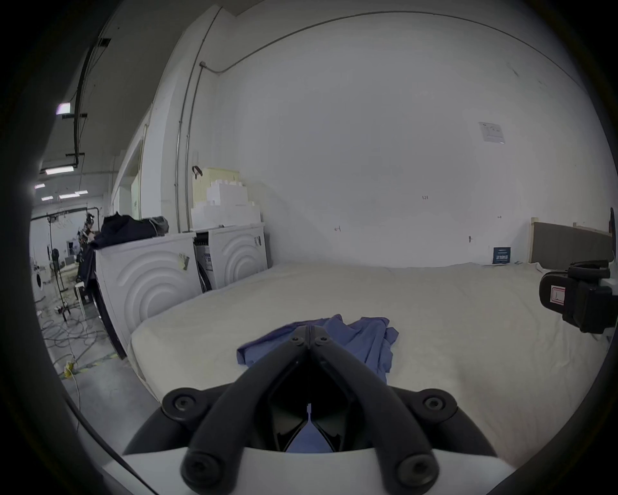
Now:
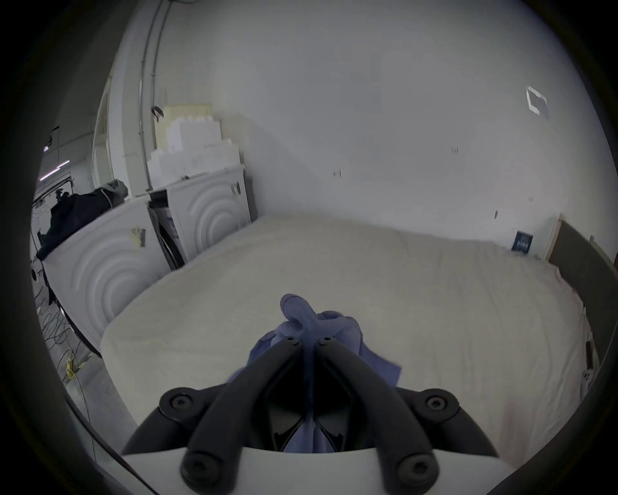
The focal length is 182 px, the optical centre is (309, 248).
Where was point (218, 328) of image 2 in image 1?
[253, 321]
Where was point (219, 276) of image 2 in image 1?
[250, 296]
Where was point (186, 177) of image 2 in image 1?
[222, 226]
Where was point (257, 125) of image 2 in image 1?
[275, 192]
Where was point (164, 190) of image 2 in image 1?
[206, 232]
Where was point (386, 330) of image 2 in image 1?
[376, 316]
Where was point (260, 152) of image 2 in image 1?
[276, 214]
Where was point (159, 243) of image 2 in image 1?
[197, 271]
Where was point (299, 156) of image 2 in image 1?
[308, 216]
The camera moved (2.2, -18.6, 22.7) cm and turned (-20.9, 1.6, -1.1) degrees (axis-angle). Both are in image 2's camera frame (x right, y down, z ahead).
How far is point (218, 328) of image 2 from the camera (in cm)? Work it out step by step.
Same point in image 1: (253, 321)
Lens distortion: too large to triangulate
Estimated depth ≈ 41.5 cm
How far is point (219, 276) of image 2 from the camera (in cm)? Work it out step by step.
Same point in image 1: (250, 296)
Lens distortion: too large to triangulate
Estimated depth ≈ 59.9 cm
